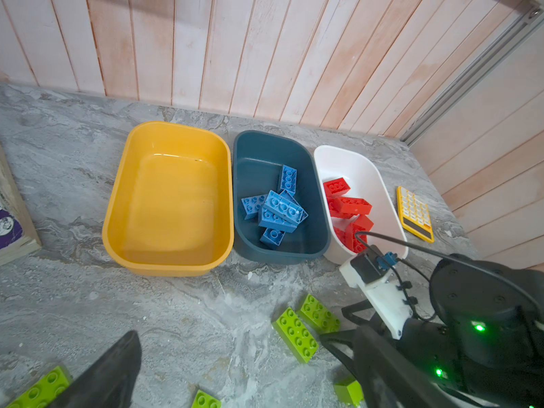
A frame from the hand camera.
**Sweeping your gaze down the frame from its upper edge, which would you notice first, the lime green lego at 300,342 or the blue brick at 270,238? Format: JSON**
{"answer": "the blue brick"}

**To find the yellow container at 169,220 in a copy of this photo flipped top-to-bottom, should you look on the right or left? Format: JSON**
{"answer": "left"}

**When packing items in order from the camera's right side to its left side, would the gripper be packed before the blue brick at 270,238? Format: JSON**
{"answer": "no"}

**For 'the gripper does not have the lime green lego at 300,342 on its ___ side' to be accurate in the camera view, which word goes in the blank, left or right? Format: JSON**
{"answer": "left"}

